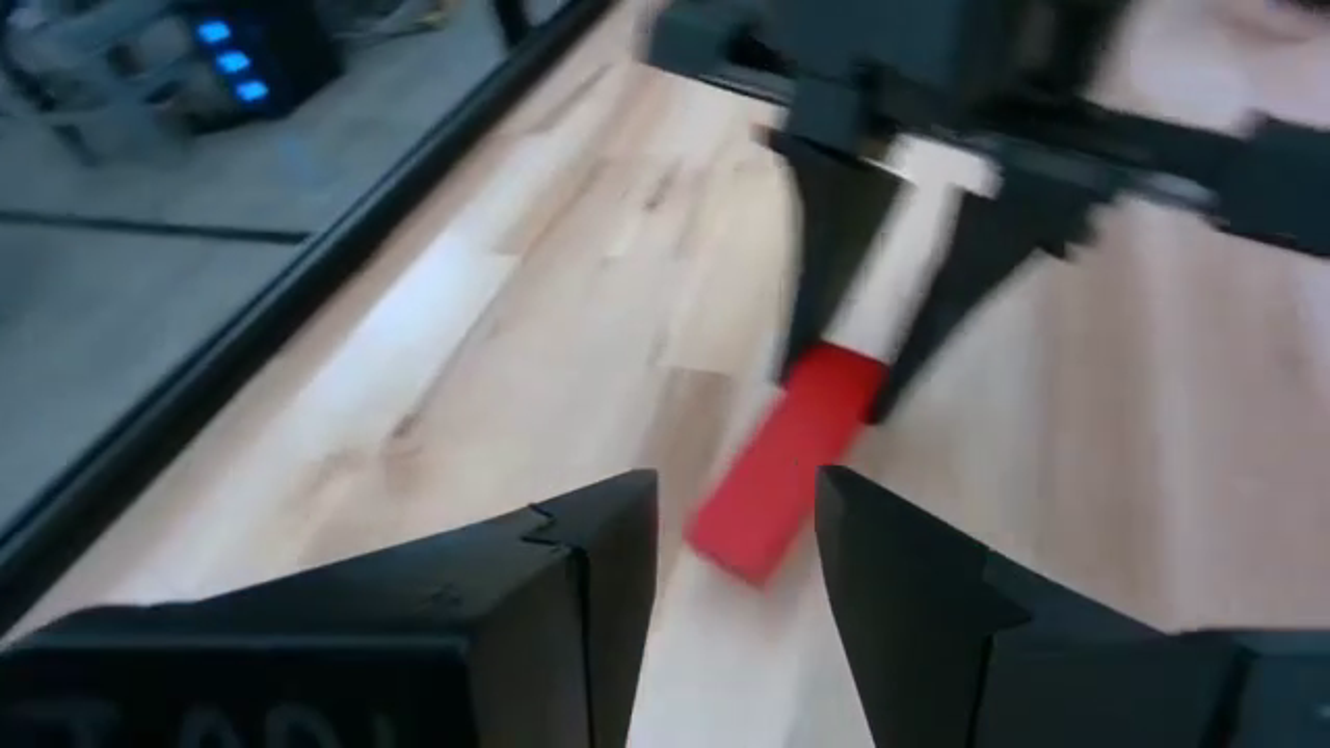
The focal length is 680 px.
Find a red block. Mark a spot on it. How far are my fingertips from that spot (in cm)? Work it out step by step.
Where the fingertips would meet: at (734, 498), depth ≈ 11.0 cm
Red block: at (745, 526), depth ≈ 18.2 cm
Ahead = object depth - fingertip depth = 18.2 - 11.0 = 7.2 cm
Right of the fingertips ≈ 1.0 cm
Down from the fingertips ≈ 2.0 cm
Total distance = √(ahead² + right² + down²) = √(7.2² + 1.0² + 2.0²) = 7.5 cm
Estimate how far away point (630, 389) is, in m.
0.260
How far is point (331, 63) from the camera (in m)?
3.172
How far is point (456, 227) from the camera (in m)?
0.368
